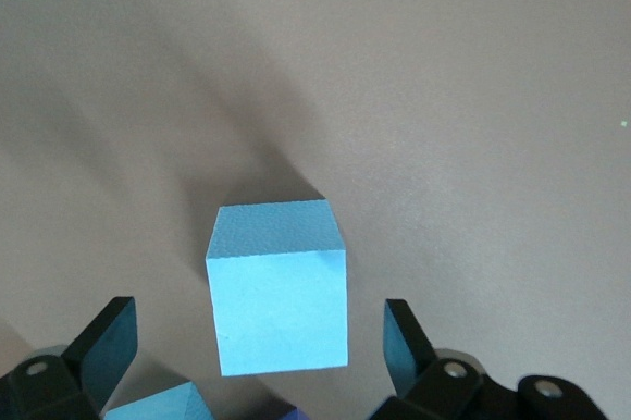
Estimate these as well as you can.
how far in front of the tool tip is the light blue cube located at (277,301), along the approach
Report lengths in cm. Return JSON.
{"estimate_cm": 1.9}
